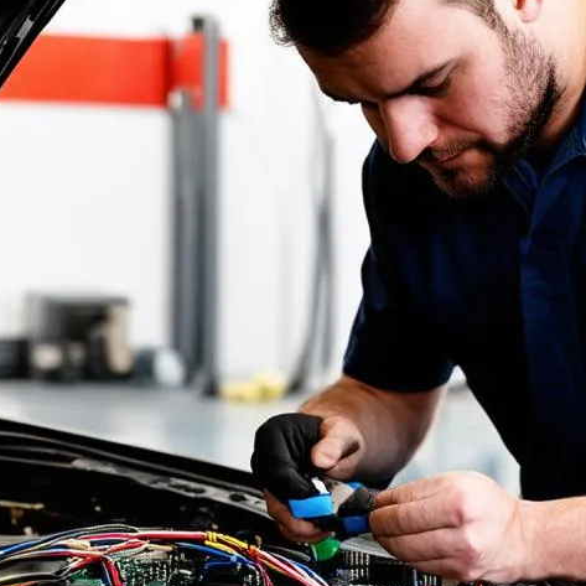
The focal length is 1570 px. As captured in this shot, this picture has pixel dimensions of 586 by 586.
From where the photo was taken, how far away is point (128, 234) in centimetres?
847

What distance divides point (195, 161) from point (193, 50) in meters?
0.60

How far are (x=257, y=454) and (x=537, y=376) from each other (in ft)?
1.06

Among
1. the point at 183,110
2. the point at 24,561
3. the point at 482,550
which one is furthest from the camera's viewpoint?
the point at 183,110

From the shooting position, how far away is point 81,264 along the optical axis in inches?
332

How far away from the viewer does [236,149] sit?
331 inches

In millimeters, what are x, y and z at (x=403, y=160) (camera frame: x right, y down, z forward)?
(114, -137, 1615)

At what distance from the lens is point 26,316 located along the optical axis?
27.5ft

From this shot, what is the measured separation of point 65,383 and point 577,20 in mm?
6595

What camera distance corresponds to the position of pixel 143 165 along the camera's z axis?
8.46 metres

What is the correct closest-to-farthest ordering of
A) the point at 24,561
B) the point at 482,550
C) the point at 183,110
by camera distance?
the point at 482,550, the point at 24,561, the point at 183,110

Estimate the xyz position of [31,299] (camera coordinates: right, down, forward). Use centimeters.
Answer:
(-137, 3, 835)

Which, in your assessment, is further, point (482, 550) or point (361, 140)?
point (361, 140)

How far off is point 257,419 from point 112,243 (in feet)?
5.35

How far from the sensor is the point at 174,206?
852cm

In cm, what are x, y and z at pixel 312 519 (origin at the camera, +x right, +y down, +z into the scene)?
(2, 22, 155)

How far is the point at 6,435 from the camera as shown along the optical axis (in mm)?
2419

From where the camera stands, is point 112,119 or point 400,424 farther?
point 112,119

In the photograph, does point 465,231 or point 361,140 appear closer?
point 465,231

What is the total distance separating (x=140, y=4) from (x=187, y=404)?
220 centimetres

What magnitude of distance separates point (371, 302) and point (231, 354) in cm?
655

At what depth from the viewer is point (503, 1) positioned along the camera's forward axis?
1.58m

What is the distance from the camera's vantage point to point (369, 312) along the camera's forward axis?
2.02m
